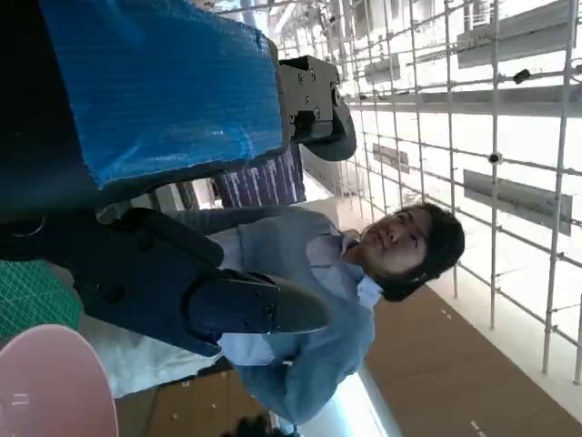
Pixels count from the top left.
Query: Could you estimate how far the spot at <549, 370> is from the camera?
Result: 8.1 feet
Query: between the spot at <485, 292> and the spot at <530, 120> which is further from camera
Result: the spot at <485, 292>
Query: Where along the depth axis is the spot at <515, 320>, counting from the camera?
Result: 9.6 feet
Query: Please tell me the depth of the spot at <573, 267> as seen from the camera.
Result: 7.9 feet
